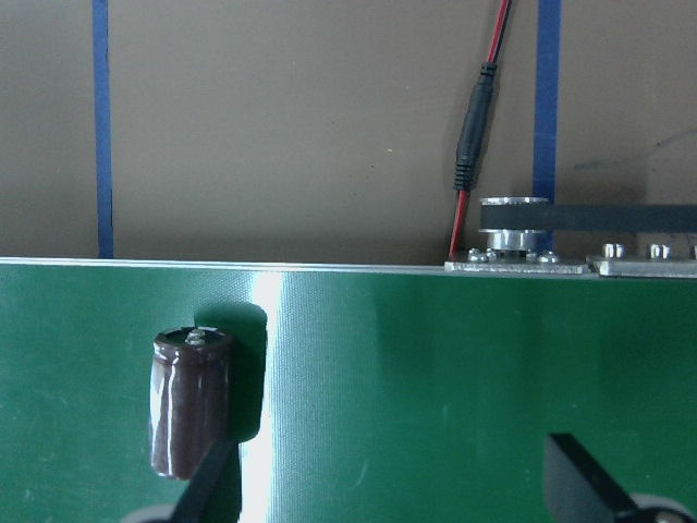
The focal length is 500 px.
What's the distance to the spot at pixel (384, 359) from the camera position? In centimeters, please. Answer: 19.6 centimeters
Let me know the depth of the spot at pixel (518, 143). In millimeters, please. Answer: 238 millimeters
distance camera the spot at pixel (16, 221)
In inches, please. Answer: 12.3 inches
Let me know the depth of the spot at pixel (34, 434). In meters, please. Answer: 0.240 meters
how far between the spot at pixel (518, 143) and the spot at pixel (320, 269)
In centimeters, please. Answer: 11.5 centimeters
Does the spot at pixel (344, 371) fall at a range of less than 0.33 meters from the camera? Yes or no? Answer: yes
